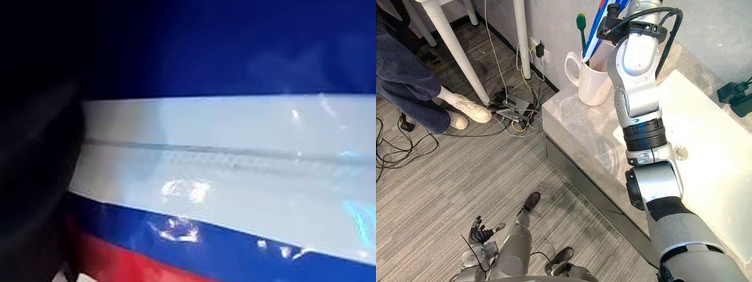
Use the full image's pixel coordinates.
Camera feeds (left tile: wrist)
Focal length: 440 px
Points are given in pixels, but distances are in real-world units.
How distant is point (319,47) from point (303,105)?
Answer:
Roughly 0.5 in
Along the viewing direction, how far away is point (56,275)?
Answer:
Roughly 3.7 in
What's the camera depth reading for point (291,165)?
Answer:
Roughly 2.2 in
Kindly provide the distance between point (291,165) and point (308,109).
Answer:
Roughly 0.3 in
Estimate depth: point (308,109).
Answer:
Roughly 2.3 in
